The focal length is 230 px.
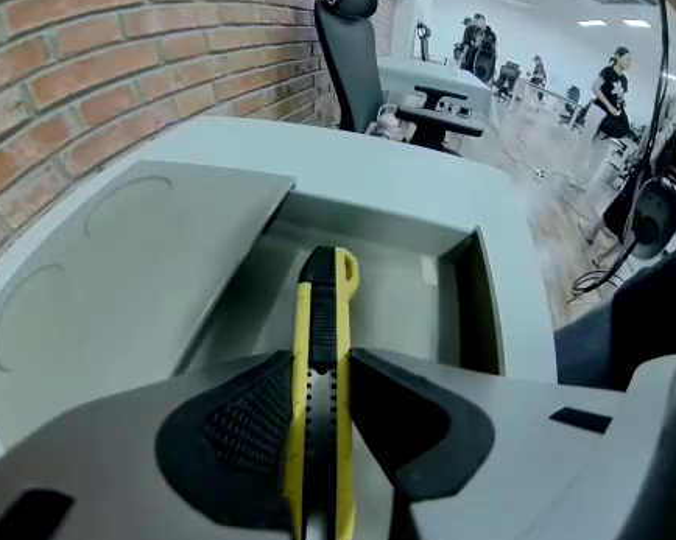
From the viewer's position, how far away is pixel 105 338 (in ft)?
0.26

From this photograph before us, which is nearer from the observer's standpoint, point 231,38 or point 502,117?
point 231,38

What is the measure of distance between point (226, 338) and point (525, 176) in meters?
3.22

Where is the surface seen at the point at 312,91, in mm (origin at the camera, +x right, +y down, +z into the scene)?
(-91, -706, 768)

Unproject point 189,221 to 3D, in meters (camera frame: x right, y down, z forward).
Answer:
(-0.091, -0.028, 0.126)

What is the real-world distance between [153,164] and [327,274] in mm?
200

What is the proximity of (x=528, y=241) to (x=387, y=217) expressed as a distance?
0.570 ft

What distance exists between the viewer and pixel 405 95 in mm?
1183

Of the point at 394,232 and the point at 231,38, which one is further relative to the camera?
the point at 231,38

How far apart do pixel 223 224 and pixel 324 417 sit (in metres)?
0.12

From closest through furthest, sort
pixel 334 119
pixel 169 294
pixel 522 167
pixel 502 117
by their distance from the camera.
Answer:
1. pixel 169 294
2. pixel 334 119
3. pixel 522 167
4. pixel 502 117

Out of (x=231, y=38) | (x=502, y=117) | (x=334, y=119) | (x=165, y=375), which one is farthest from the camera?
(x=502, y=117)

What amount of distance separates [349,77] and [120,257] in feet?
2.66

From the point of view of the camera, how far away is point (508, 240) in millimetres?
215

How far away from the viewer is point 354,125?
2.293ft

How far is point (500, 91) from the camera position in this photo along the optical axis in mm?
3396

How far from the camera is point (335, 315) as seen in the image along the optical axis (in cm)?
12.0

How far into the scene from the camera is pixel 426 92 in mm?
854

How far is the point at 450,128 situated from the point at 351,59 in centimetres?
41.4

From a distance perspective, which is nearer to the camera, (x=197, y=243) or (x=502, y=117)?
(x=197, y=243)

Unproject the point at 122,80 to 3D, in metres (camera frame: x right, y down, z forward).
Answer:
(-0.341, -0.295, 0.210)

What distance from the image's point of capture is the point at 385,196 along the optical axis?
0.24m

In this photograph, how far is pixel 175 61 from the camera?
10.82 inches
